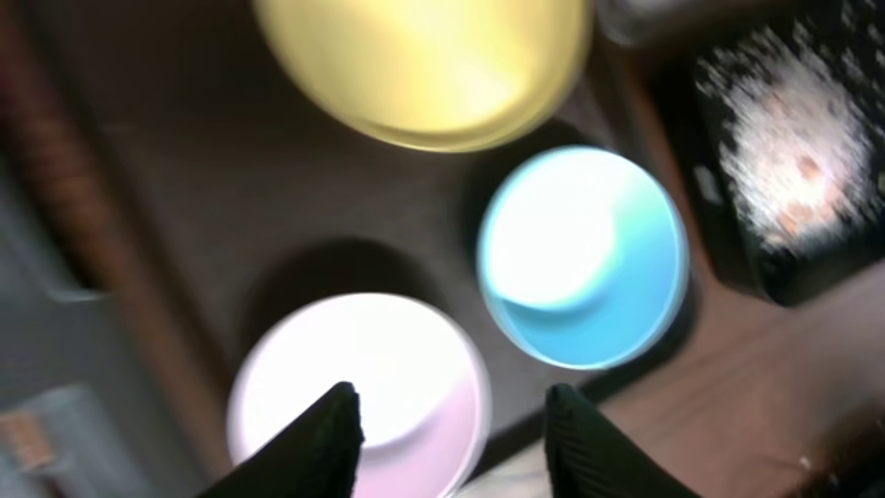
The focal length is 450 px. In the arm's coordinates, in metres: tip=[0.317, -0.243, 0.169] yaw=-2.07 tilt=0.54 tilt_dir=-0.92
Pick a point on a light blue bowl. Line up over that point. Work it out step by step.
Light blue bowl: at (585, 329)
Going straight down, the gripper lands at: (378, 321)
Offset right in the picture ~ 0.126 m
Offset up in the picture ~ -0.009 m
Picture right, in the arm's axes = (cos(yaw), sin(yaw)) = (cos(-2.07), sin(-2.07)) = (-0.479, -0.878)
Picture up, in the arm's axes = (-sin(yaw), cos(yaw)) = (0.878, -0.479)
Move = offset right * picture right + offset up * picture up = 0.126 * (-0.479, -0.878) + (-0.009) * (0.878, -0.479) = (-0.068, -0.106) m
Target = tip + move = (0.317, -0.243) + (-0.068, -0.106) = (0.249, -0.349) m
Length of the move = sqrt((-0.068)**2 + (-0.106)**2) = 0.126 m
Lined up before the move (within 0.02 m)? 0.126 >= 0.02, so no
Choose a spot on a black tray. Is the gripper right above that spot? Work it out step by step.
Black tray: at (784, 277)
Going straight down, the gripper lands at: (378, 321)
Offset right in the picture ~ 0.295 m
Offset up in the picture ~ 0.023 m
Picture right, in the arm's axes = (cos(yaw), sin(yaw)) = (cos(-2.07), sin(-2.07)) = (-0.479, -0.878)
Picture up, in the arm's axes = (-sin(yaw), cos(yaw)) = (0.878, -0.479)
Move = offset right * picture right + offset up * picture up = 0.295 * (-0.479, -0.878) + 0.023 * (0.878, -0.479) = (-0.121, -0.270) m
Target = tip + move = (0.317, -0.243) + (-0.121, -0.270) = (0.196, -0.513) m
Length of the move = sqrt((-0.121)**2 + (-0.270)**2) = 0.296 m
Lined up (within 0.02 m)? 0.296 >= 0.02, so no
